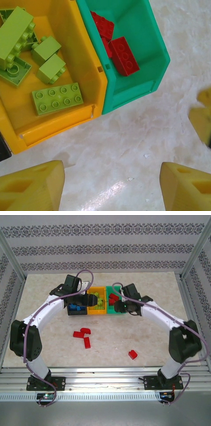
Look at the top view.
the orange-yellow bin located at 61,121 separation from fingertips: 5.2 in
